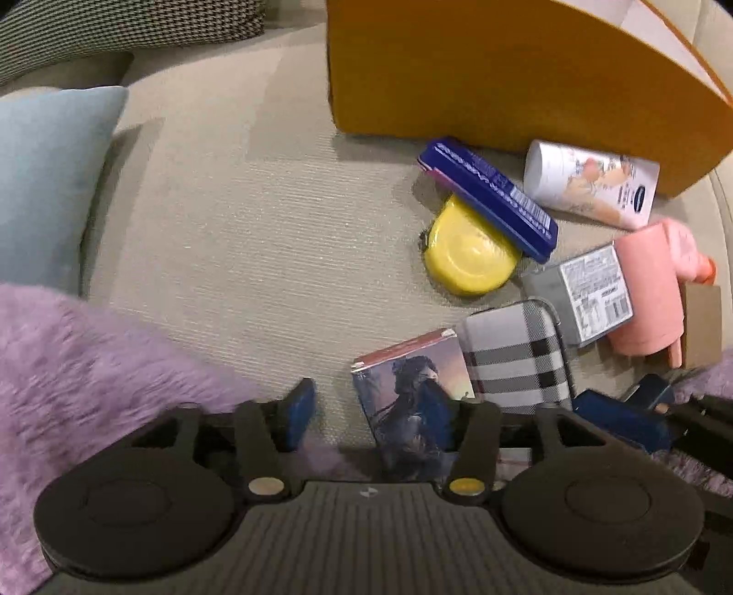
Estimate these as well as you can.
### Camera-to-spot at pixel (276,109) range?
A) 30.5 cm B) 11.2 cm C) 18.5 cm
C

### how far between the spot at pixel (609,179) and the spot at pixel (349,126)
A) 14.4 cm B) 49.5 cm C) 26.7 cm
A

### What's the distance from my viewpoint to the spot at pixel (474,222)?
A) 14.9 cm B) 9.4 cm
A

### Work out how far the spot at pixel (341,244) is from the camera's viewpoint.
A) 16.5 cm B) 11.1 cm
A

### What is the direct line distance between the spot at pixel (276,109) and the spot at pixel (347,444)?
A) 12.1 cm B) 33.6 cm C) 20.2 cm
C

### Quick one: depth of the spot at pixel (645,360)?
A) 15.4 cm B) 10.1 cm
A

